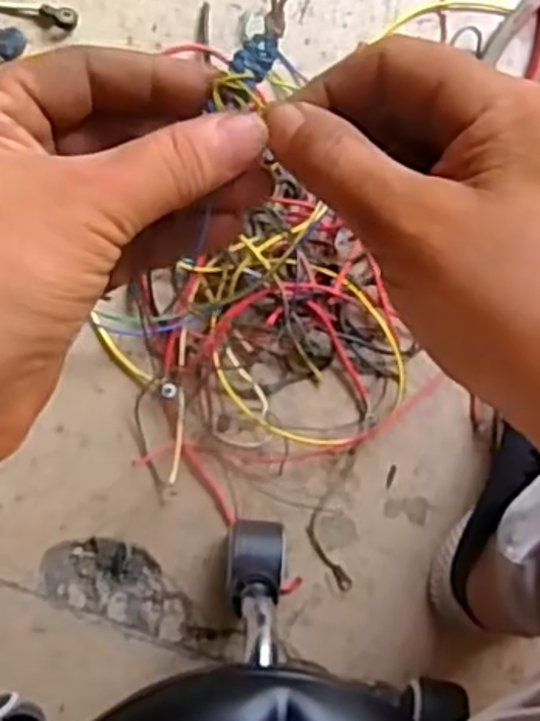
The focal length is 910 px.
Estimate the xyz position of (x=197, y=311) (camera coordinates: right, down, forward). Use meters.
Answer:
(-0.054, -0.038, 0.675)

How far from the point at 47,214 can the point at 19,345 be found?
32 millimetres

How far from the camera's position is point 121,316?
0.68 metres

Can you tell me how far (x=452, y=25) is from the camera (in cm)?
69.6

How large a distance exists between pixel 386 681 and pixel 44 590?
0.26 metres

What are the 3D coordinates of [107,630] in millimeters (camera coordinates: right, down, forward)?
(-119, 195, 692)

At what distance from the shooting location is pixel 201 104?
0.847 feet

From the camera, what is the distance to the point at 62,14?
2.160 ft

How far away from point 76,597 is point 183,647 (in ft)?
0.28

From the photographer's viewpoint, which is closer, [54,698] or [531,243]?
[531,243]

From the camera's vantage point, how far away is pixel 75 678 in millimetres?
686

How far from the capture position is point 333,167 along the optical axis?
0.23 m

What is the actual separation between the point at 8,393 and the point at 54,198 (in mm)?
49

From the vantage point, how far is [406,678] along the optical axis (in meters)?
0.71

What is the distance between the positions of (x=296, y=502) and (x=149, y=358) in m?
0.15

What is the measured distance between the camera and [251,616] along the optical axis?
1.974ft

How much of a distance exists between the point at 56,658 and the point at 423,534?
284mm

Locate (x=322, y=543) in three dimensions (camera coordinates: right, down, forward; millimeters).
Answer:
(39, 135, 706)

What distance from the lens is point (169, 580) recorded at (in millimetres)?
693

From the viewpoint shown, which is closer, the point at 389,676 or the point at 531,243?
the point at 531,243
